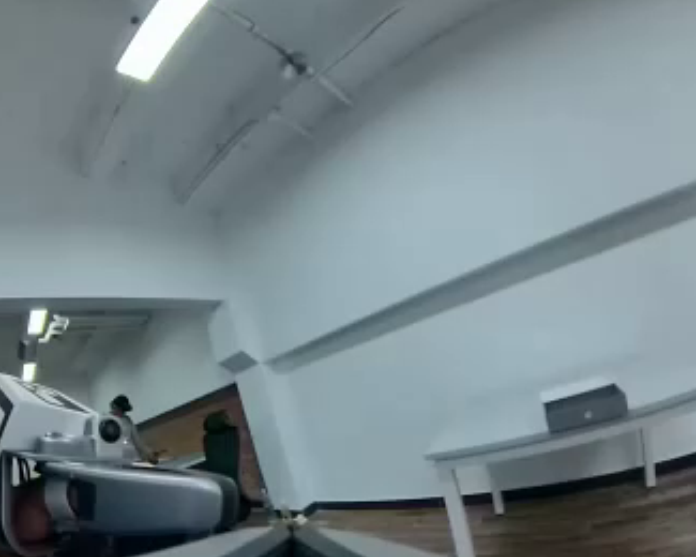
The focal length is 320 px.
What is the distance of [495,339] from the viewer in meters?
1.896

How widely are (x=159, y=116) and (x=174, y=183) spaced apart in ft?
2.419

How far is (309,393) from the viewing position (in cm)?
253.0

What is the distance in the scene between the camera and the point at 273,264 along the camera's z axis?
8.729 ft

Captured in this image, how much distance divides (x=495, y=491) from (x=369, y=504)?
101.9 centimetres

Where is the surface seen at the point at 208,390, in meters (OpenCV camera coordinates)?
(-1.496, 1.174, 3.109)

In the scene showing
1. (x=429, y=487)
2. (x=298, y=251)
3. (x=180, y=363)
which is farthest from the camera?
(x=180, y=363)

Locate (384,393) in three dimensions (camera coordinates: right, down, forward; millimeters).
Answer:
(275, 801, 2208)

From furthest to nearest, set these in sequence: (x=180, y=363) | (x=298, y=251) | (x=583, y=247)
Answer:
(x=180, y=363) → (x=298, y=251) → (x=583, y=247)

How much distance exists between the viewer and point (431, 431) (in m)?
2.000

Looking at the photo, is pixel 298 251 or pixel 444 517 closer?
pixel 444 517

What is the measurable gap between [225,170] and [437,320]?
2.086m

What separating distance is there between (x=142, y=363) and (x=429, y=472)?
4032mm

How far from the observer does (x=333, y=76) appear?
2.215 meters

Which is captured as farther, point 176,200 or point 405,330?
point 176,200

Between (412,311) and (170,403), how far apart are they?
3281mm

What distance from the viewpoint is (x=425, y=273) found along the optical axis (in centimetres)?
202.4

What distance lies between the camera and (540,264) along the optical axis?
1.827m

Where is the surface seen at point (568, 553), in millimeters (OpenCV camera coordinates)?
(1092, 1160, 1024)

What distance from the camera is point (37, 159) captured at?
5.844 feet

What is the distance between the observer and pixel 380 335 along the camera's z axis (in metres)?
2.278

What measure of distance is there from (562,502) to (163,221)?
3.519 metres

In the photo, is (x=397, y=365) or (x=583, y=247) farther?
(x=397, y=365)
